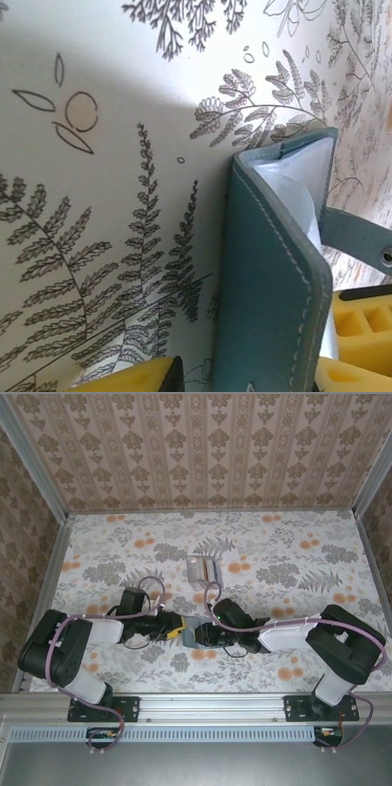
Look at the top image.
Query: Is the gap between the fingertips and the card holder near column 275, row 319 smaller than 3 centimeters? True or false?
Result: True.
